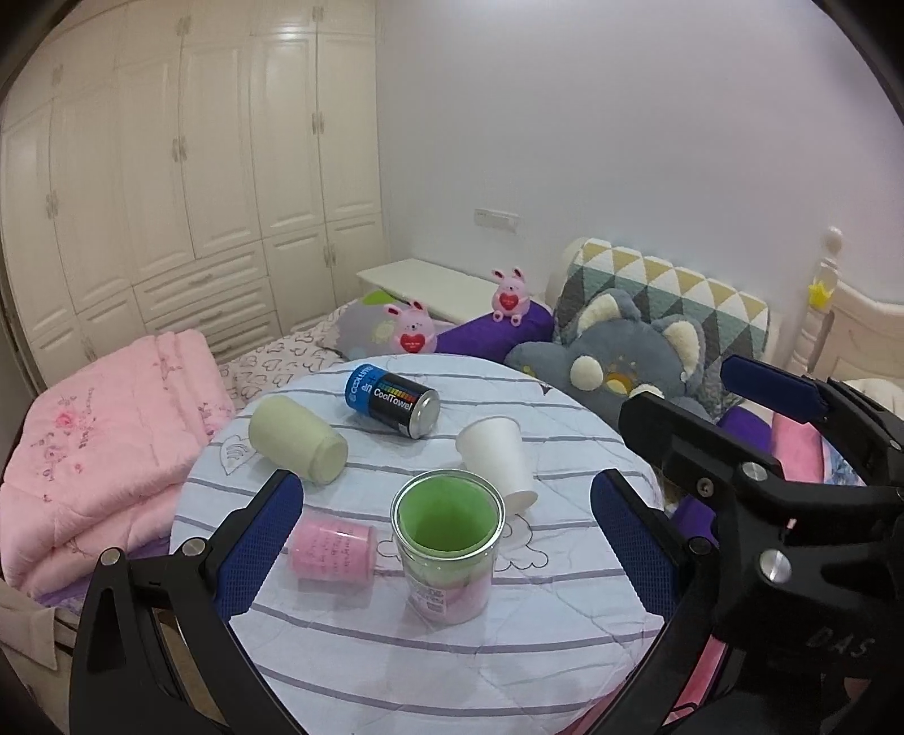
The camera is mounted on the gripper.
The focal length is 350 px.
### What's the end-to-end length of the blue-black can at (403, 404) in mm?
122 mm

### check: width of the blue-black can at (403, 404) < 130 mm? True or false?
True

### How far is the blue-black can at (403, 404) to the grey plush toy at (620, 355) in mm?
640 mm

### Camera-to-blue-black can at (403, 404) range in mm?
396 mm

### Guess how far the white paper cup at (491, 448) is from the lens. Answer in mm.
328 mm

